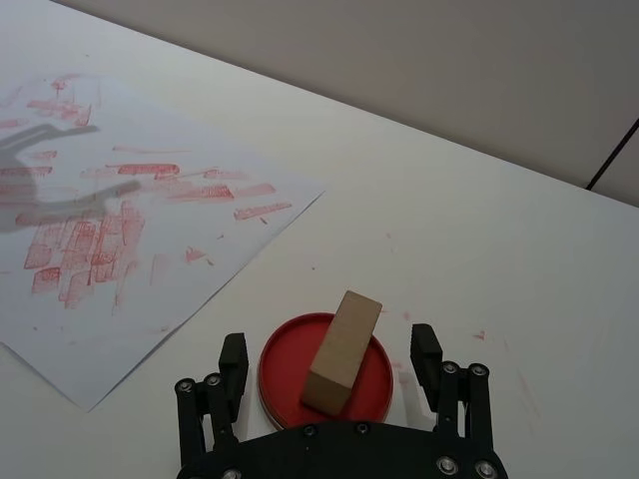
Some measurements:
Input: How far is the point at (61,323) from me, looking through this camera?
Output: 187 millimetres
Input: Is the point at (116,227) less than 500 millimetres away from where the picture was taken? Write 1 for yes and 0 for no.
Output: 1
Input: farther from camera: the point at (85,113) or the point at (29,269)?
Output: The point at (85,113)
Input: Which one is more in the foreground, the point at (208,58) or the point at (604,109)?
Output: The point at (604,109)
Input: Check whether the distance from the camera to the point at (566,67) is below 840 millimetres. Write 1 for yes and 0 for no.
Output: 1
